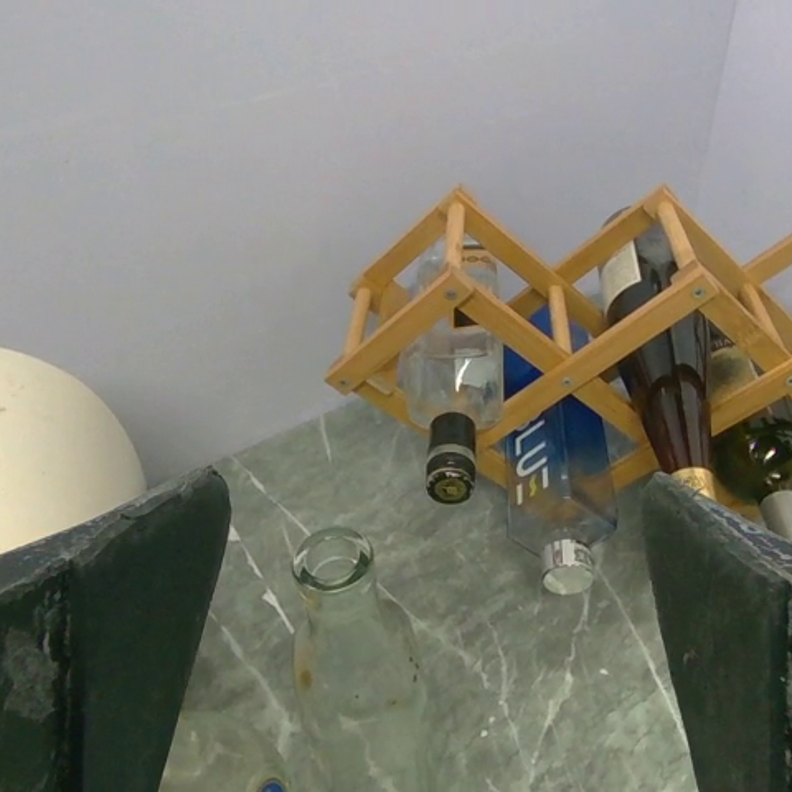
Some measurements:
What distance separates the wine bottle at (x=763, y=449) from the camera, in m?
0.515

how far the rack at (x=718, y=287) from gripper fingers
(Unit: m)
0.348

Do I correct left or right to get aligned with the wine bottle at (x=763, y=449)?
right

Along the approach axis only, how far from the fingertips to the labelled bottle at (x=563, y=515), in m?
0.162

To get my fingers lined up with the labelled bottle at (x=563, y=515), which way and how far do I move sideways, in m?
0.073 to the right

